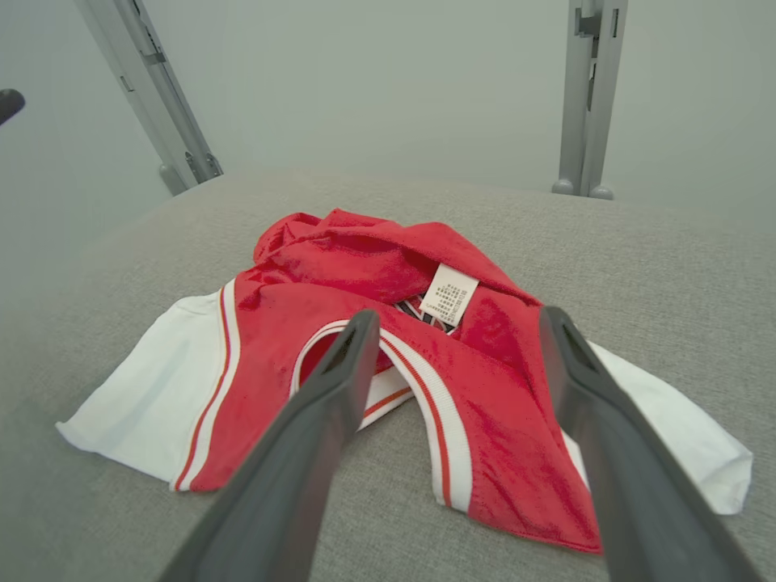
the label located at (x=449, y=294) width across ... 26 mm
